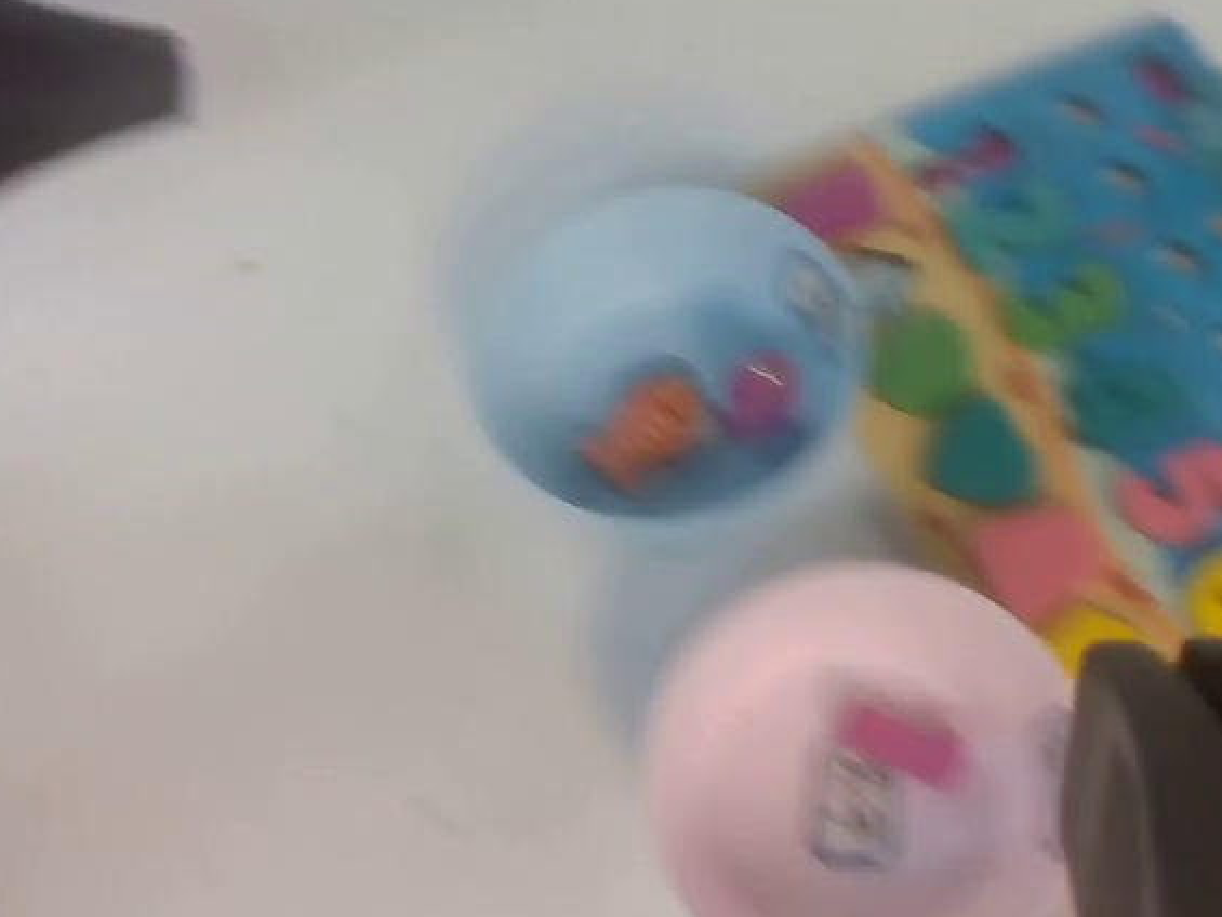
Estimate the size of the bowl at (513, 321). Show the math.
Actual size ≈ 12.6 cm
Edges: (474, 389), (858, 313)
Size in pixels = sqrt((858 - 474)^2 + (389 - 313)^2) = 391 px
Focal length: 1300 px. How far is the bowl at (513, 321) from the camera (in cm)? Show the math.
Depth = focal length * actual size / size in pixels = 1300 * 12.6 / 391 = 41.9 cm
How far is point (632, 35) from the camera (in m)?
0.516
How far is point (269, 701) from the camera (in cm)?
41.6
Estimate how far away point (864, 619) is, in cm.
39.5
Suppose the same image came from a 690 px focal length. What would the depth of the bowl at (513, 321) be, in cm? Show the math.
Depth = focal length * actual size / size in pixels = 690 * 12.6 / 391 = 22.2 cm
